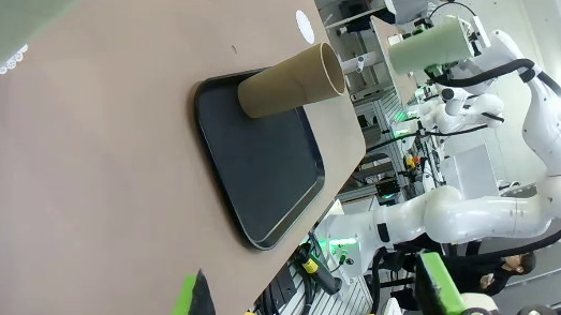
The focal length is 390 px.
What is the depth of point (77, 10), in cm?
35.5
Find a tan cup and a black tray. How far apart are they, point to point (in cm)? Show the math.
Tan cup: at (310, 77), depth ≈ 55.0 cm
Black tray: at (267, 161), depth ≈ 64.3 cm
Gap across the image ≈ 14.6 cm
Depth gap = 64.3 - 55.0 = 9.3 cm
Total distance = √(gap across the image² + depth gap²) = √(14.6² + 9.3²) = 17.3 cm
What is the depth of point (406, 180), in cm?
259.2
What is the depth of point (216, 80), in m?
0.55
